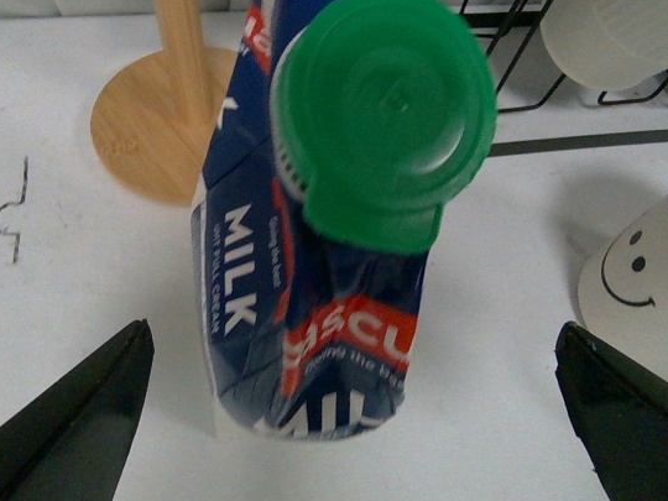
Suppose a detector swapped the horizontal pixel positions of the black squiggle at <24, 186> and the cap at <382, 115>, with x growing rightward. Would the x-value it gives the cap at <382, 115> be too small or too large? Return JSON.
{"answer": "too small"}
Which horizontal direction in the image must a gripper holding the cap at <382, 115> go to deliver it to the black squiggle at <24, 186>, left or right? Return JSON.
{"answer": "left"}
